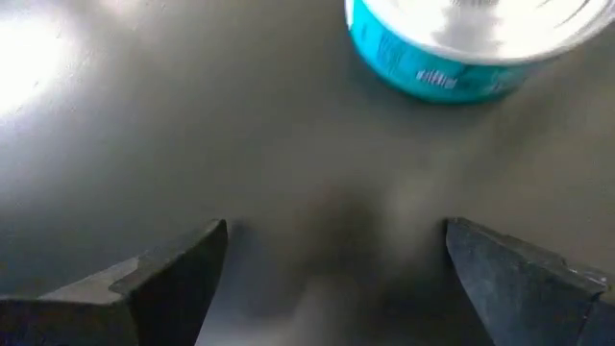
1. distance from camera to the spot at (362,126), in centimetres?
about 11.7 cm
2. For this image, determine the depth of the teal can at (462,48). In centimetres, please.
about 8.4 cm
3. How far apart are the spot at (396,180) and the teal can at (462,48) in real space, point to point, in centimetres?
about 4.8 cm
